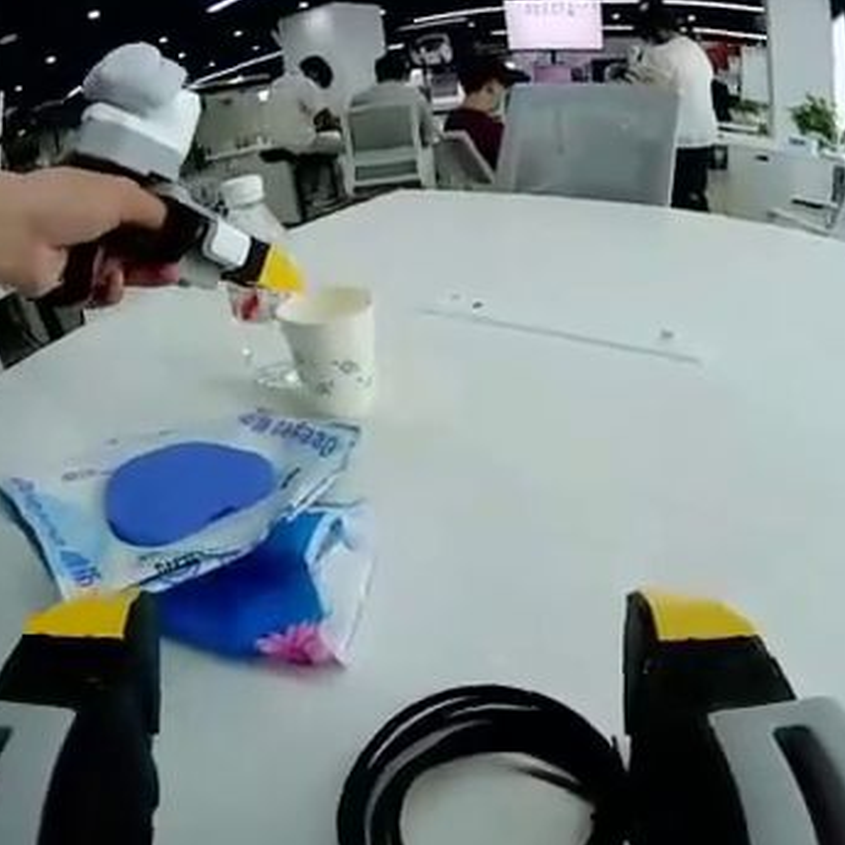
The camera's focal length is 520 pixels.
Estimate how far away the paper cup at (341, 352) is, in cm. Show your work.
Physical size ≈ 5.9 cm
Endpoints: (293, 354), (374, 351)
Apparent size = sqrt((374 - 293)^2 + (354 - 351)^2) = 81 px
Distance = focal length * physical size / apparent size = 520 * 5.9 / 81 = 37.9 cm
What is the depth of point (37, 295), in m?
0.229
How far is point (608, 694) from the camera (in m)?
0.179
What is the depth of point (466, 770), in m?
0.161
